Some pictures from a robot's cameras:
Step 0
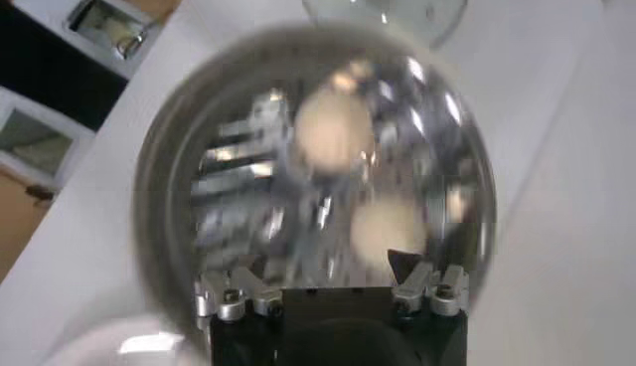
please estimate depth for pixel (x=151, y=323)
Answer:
41.8 cm
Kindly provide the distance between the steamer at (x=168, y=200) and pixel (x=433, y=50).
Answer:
44.9 cm
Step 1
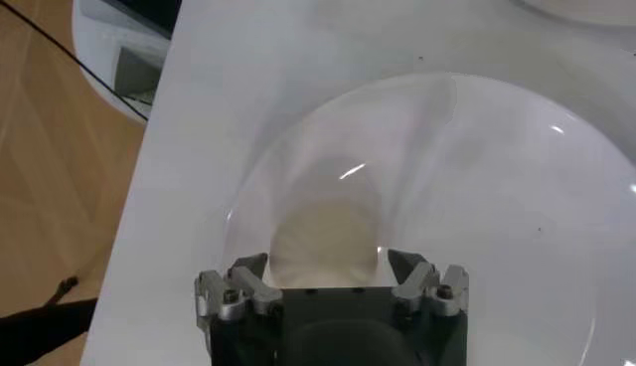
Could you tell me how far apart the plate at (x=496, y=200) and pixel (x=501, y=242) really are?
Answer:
3.2 cm
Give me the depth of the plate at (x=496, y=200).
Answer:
24.2 cm
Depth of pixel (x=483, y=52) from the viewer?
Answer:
24.8 cm
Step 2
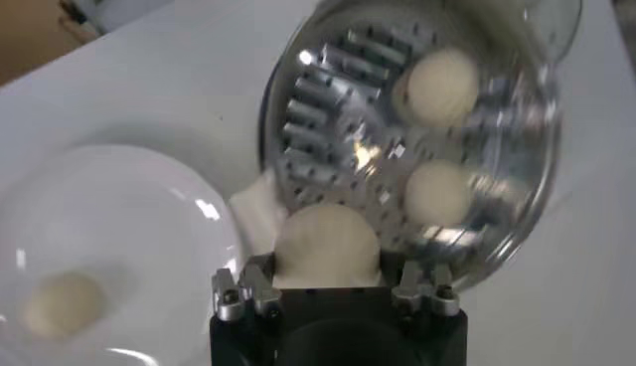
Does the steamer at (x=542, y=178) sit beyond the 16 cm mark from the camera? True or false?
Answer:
True
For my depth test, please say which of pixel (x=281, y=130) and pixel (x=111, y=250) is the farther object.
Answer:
Pixel (x=111, y=250)
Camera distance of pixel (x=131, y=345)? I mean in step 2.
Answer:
45.2 cm
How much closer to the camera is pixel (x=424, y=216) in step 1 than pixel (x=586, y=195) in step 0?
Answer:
28.9 cm
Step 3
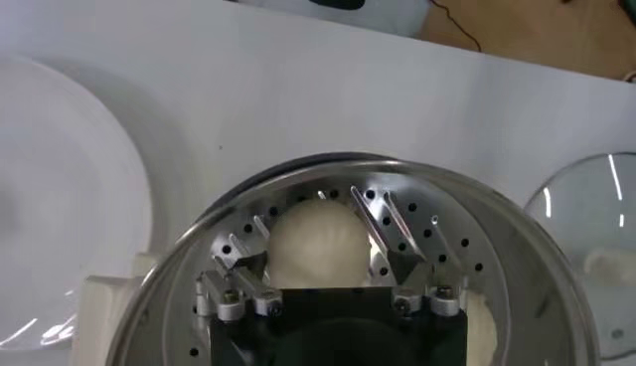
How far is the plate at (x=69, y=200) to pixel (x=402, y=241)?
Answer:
36.6 cm
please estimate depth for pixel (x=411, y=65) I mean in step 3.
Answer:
38.4 cm
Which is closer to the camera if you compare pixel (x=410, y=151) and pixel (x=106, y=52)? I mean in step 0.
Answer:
Pixel (x=410, y=151)
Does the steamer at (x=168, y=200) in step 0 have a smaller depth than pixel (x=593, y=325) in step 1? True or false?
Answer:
False
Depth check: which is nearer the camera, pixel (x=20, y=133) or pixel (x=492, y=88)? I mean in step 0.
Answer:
Pixel (x=492, y=88)
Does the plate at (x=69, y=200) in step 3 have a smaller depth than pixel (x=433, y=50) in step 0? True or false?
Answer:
True
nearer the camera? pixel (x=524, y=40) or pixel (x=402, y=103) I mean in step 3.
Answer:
Pixel (x=402, y=103)
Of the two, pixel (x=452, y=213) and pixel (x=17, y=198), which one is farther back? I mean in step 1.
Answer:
Pixel (x=17, y=198)
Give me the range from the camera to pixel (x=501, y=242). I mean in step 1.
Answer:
24.3 cm
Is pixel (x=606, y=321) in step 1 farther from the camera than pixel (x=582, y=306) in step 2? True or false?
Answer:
False
